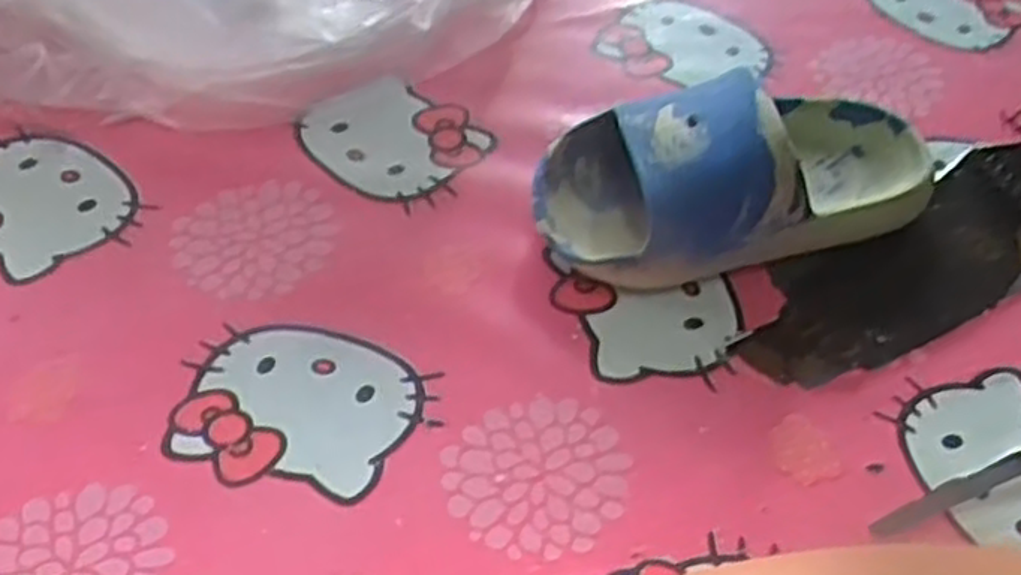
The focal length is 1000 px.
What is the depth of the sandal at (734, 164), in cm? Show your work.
Edge pixels: (534, 221), (913, 128)
Real span: about 16.2 cm
Span in the image = sqrt((913 - 534)^2 + (221 - 128)^2) = 390 px
Depth = focal length * real span / span in the image = 1000 * 16.2 / 390 = 41.5 cm
